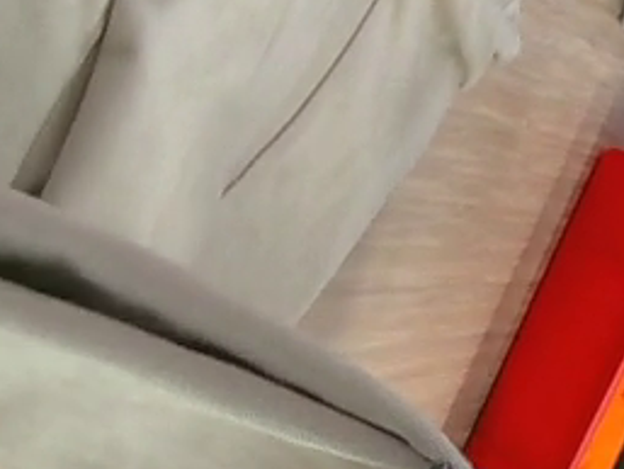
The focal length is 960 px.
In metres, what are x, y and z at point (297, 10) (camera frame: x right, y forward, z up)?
(-0.004, 0.345, 0.076)

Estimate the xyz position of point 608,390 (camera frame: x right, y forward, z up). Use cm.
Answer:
(17.3, 53.8, -9.0)

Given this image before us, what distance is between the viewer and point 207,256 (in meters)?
0.360

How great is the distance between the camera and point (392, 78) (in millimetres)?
398

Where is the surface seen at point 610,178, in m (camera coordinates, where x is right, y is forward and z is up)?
(0.180, 0.564, 0.035)

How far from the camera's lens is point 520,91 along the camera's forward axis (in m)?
0.476

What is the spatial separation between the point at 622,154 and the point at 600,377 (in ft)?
0.445

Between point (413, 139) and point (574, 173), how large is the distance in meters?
0.177

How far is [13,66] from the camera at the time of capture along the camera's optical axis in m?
0.278

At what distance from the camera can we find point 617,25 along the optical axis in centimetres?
52.5

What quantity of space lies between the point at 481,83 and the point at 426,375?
0.550 ft

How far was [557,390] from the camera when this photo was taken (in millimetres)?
563

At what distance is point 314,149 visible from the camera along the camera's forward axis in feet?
1.248

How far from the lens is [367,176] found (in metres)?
0.409

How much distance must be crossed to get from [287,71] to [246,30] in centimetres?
2.7

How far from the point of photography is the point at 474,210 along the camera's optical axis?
49.0 cm
